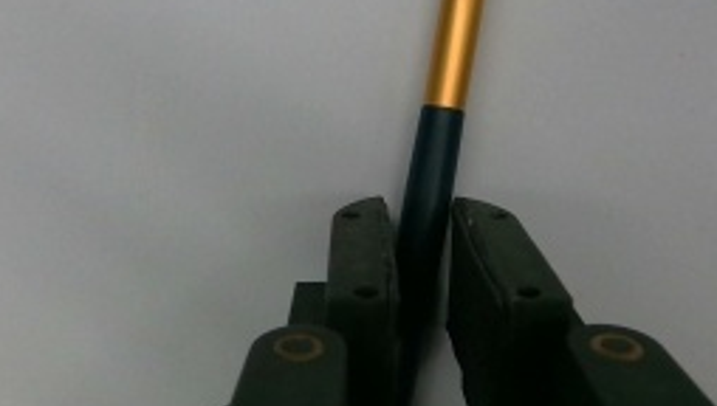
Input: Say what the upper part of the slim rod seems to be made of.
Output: Shiny metal, or something metallic-looking
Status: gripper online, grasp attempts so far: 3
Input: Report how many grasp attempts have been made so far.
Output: There have been 3 grasp attempts so far.
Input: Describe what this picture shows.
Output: A slim rod with a dark section and a shiny gold section lies between the black jaws of a gripper, against a plain pale grey surface.
Input: Camera-to-point near (444,85) range?
Output: around 113 mm
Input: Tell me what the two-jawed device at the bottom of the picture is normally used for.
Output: It is normally used for gripping and holding objects.
